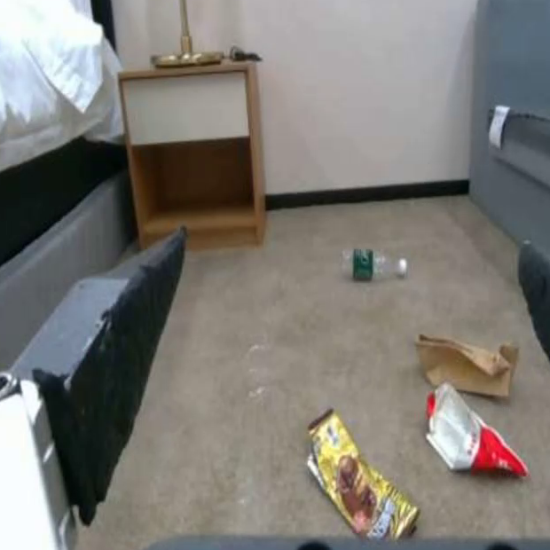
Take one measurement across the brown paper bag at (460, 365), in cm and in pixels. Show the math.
Real size: about 16.8 cm
Opposite edges: (420, 361), (513, 372)
Size in the image = sqrt((513 - 420)^2 + (372 - 361)^2) = 94 px
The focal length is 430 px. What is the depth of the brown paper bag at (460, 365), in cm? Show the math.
Depth = focal length * real size / size in the image = 430 * 16.8 / 94 = 76.9 cm
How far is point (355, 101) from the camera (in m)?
1.69
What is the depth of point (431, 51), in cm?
165.5
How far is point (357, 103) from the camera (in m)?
1.69
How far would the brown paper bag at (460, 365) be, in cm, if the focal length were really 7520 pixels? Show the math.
Depth = focal length * real size / size in the image = 7520 * 16.8 / 94 = 1344.0 cm
